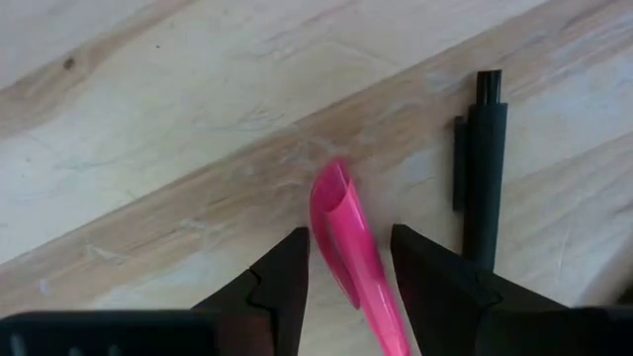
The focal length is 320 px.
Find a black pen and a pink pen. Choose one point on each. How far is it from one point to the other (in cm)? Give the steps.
Black pen: pixel (483, 162), depth ≈ 8.9 cm
Pink pen: pixel (344, 232), depth ≈ 9.5 cm
Gap across the image ≈ 4.3 cm
Depth gap = 9.5 - 8.9 = 0.6 cm
Straight-line distance = √(gap across the image² + depth gap²) = √(4.3² + 0.6²) = 4.3 cm
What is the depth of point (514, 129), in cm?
8.7
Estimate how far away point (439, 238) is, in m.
0.100
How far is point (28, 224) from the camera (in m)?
0.104
